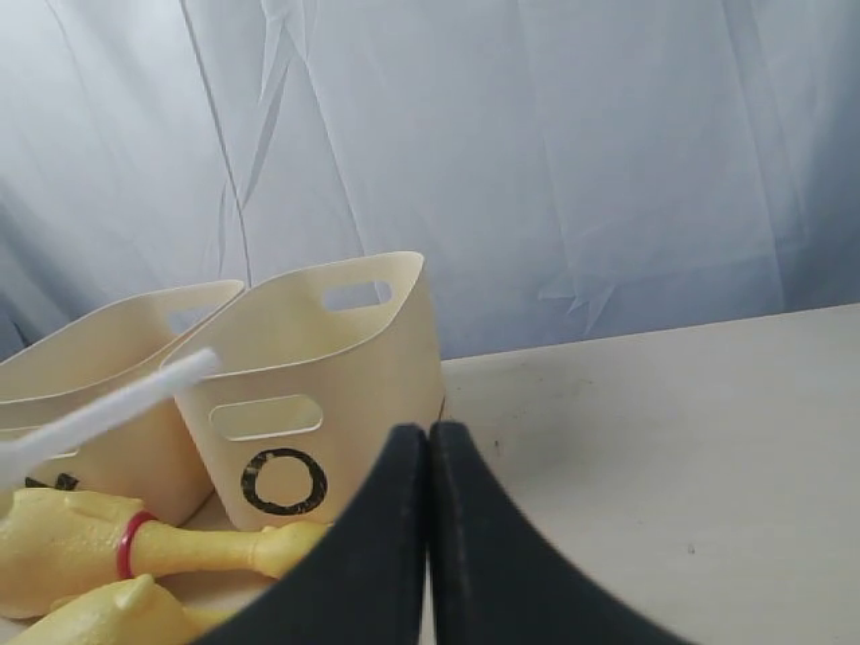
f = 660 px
1. Euclidean distance, fingertips → the small rubber chicken at pixel (67, 543)? I need it in inches.
16.7
